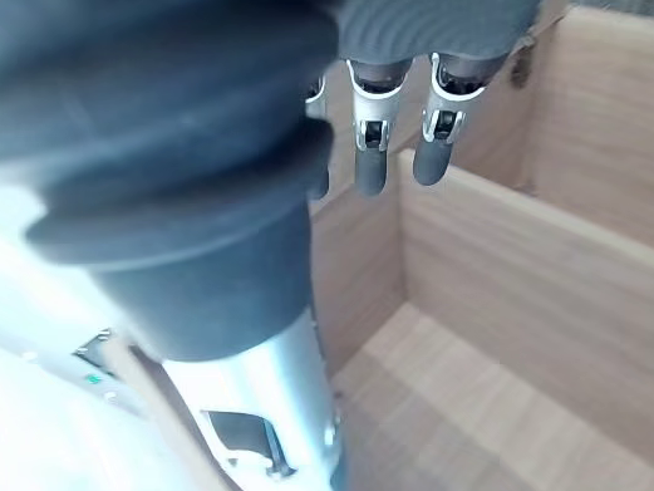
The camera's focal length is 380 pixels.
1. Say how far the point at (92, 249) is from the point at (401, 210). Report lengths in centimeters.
It's about 48.8 centimeters.
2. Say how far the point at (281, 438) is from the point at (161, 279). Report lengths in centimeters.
It's about 7.0 centimeters.
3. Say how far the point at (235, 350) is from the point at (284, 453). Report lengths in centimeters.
It's about 4.8 centimeters.
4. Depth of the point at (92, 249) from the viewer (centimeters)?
That's 5.0 centimeters.
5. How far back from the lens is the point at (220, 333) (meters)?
I'd estimate 0.077 meters.
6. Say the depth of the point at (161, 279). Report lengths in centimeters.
Around 6.0 centimeters.
